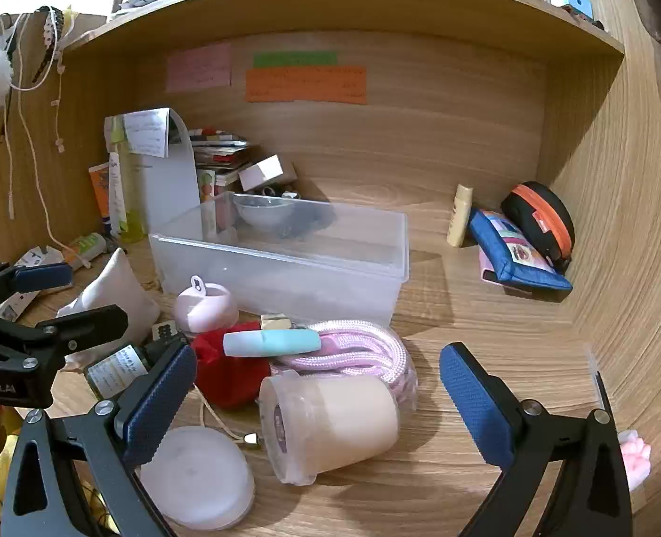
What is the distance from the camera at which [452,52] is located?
33.6 centimetres

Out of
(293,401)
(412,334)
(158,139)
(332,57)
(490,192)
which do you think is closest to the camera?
(293,401)

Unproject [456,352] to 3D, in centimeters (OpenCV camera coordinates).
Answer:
(4.7, 3.1, 9.9)

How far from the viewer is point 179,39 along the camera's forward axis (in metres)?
0.341

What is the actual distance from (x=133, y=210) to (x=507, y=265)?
0.546m

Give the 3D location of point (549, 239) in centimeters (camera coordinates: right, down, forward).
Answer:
(27.6, -3.6, 29.2)

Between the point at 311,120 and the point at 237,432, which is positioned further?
the point at 311,120

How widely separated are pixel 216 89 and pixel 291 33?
0.166m

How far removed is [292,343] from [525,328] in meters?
0.261

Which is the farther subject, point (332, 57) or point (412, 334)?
point (332, 57)

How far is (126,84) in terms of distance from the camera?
390 mm

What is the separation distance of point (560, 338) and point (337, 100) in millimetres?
459

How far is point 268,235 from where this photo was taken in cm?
41.0

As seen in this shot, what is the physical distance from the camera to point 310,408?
0.421ft

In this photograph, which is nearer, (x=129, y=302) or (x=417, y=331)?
(x=129, y=302)

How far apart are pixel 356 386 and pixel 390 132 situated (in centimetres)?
39.9

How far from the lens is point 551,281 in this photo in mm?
288

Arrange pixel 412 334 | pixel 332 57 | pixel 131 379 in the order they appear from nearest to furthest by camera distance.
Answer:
pixel 131 379
pixel 412 334
pixel 332 57

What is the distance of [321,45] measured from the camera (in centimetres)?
36.7

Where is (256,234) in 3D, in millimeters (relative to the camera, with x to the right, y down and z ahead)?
(-106, -49, 413)

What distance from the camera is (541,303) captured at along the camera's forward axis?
12.42 inches

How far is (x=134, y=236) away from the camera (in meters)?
0.407

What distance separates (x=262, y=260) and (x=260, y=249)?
17.5 cm
